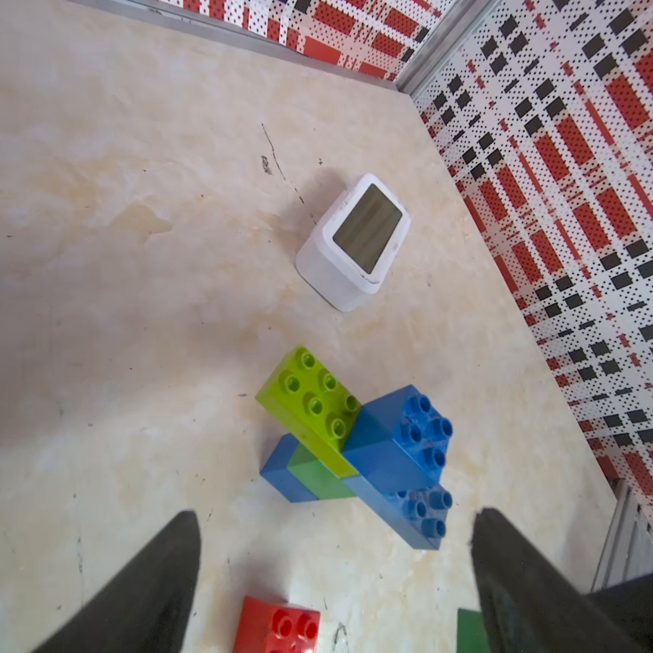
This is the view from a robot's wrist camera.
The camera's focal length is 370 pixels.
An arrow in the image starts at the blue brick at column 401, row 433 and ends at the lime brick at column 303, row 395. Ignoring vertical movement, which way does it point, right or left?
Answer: Left
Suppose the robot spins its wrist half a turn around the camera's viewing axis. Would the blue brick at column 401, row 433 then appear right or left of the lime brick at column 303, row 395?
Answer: Left
